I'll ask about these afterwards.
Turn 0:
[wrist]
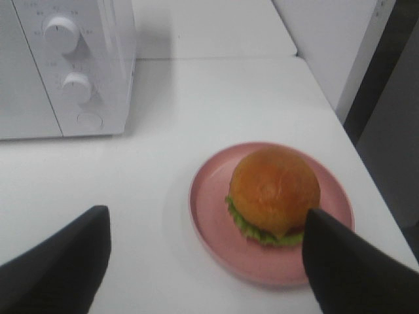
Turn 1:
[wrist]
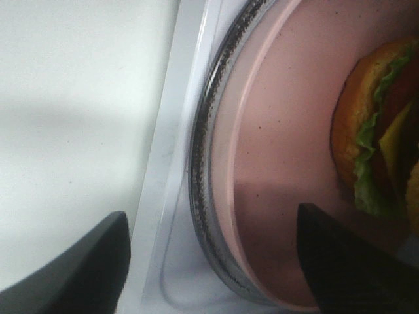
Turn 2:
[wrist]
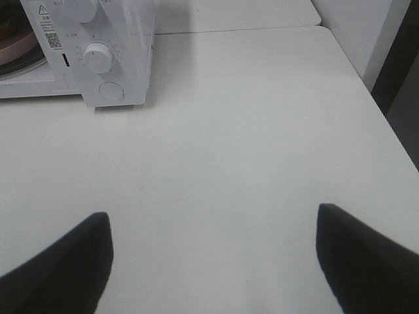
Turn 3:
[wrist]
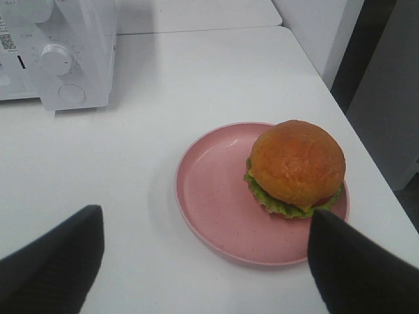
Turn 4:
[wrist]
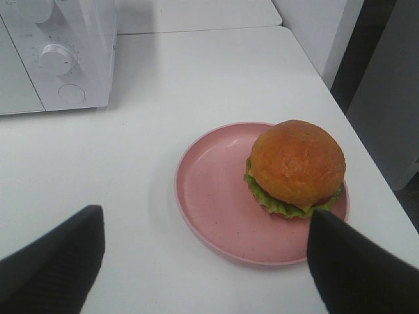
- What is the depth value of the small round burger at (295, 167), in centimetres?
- 31.4 centimetres
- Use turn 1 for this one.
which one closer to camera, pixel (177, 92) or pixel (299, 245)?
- pixel (299, 245)
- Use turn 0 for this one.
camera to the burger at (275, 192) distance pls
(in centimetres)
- 32.5 centimetres
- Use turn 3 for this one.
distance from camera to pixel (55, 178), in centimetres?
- 41.6 centimetres
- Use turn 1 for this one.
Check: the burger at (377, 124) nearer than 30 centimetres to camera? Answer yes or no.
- yes
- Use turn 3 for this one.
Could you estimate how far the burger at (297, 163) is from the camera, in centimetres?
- 31.4 centimetres
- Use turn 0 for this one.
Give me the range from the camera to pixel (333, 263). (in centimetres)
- 9.8 centimetres
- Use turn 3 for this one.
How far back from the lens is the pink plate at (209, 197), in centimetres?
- 38.9 centimetres
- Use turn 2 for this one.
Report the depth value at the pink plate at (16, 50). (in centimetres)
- 51.6 centimetres
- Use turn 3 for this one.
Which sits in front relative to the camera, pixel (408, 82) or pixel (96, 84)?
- pixel (96, 84)
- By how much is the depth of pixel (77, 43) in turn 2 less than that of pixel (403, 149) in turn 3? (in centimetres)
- 70.1 centimetres
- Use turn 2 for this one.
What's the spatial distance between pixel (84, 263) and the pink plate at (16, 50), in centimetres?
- 52.9 centimetres
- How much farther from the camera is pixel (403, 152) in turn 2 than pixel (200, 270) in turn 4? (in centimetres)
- 12.8 centimetres
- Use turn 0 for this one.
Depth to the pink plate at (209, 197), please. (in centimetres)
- 42.6 centimetres
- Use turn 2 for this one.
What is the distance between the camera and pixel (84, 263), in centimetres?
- 9.5 centimetres
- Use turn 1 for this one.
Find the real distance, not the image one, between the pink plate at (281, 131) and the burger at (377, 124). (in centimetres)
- 4.6 centimetres
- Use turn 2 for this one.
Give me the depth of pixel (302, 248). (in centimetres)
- 37.1 centimetres
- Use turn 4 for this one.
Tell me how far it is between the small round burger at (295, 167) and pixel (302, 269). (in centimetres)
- 10.8 centimetres
